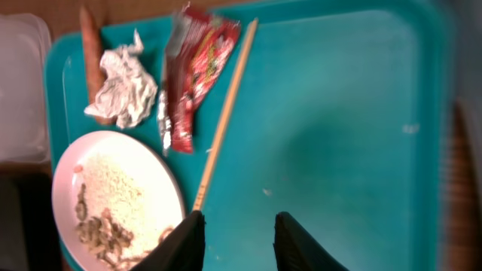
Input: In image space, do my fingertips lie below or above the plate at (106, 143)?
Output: The fingertips appear below the plate at (106, 143) in the image.
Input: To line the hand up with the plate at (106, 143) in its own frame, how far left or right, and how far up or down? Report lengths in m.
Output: It's 0.15 m to the left and 0.05 m down in the gripper's frame.
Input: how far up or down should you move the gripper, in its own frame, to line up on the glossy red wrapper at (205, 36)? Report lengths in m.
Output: It's 0.06 m up.
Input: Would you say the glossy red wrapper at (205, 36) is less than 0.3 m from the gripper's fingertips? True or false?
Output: true
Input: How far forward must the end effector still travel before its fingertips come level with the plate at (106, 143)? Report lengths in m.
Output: About 0.18 m along the axis.
